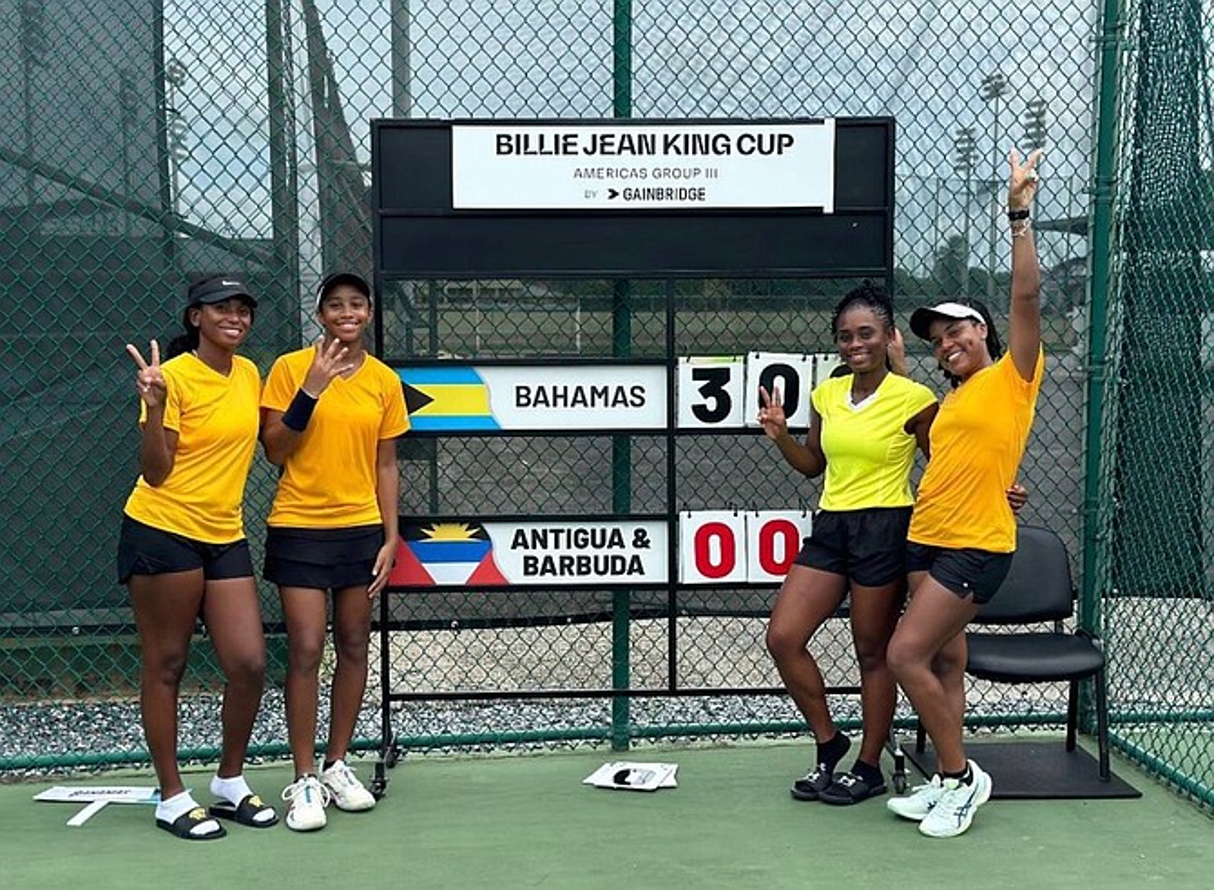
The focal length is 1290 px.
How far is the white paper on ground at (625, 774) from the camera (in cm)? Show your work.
Edges: (585, 777), (677, 781)
Actual size ≈ 32.1 cm
Size in pixels = √((677 − 585)² + (781 − 777)²) = 92 px
Distance from the camera = focal length × actual size ÷ size in pixels = 1290 × 32.1 ÷ 92 = 450.1 cm
